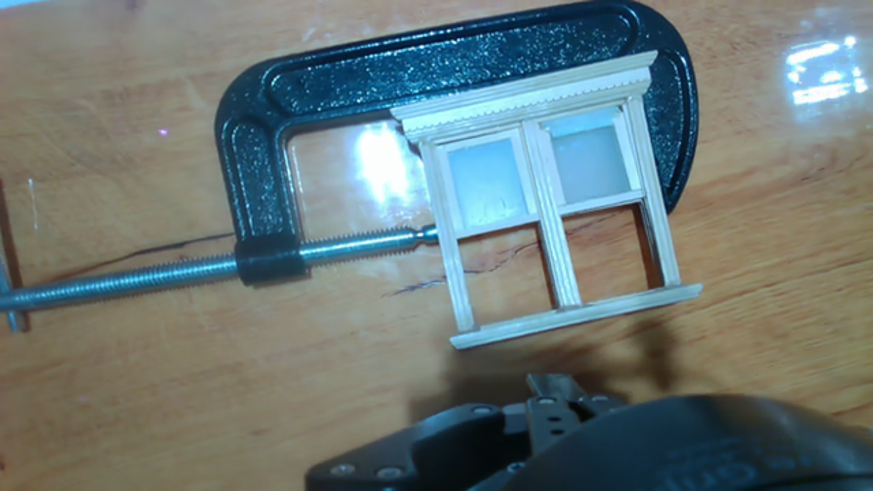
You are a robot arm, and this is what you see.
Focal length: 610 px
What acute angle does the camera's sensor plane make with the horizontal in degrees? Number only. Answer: 0
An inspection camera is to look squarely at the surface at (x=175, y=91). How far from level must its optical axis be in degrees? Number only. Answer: 90
